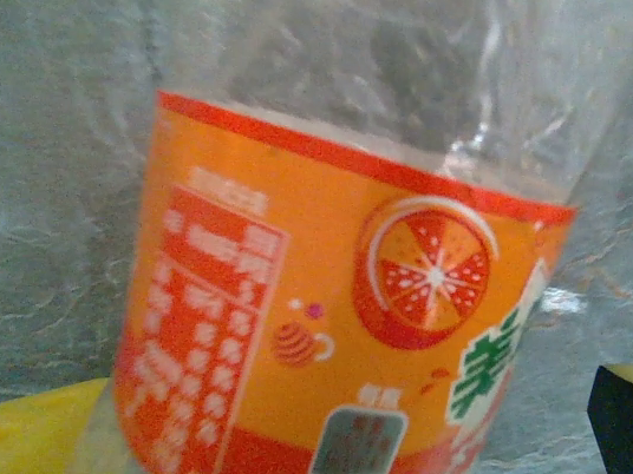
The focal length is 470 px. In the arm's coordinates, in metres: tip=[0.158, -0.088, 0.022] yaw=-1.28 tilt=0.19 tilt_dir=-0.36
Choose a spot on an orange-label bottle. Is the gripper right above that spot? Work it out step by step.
Orange-label bottle: pixel (332, 296)
Going straight down, the gripper lands at: (353, 347)
Offset right in the image ≈ -0.006 m
Offset up in the image ≈ 0.042 m
Image right, in the arm's axes = (cos(yaw), sin(yaw)) = (cos(-1.28), sin(-1.28)) = (0.287, -0.958)
Image up, in the arm's axes = (-sin(yaw), cos(yaw)) = (0.958, 0.287)
Move = offset right * image right + offset up * image up = -0.006 * (0.287, -0.958) + 0.042 * (0.958, 0.287) = (0.039, 0.018) m
Target = tip + move = (0.158, -0.088) + (0.039, 0.018) = (0.197, -0.070) m
Distance to move = sqrt(0.039^2 + 0.018^2) = 0.043 m
Lined up (within 0.02 m)? 0.043 >= 0.02, so no
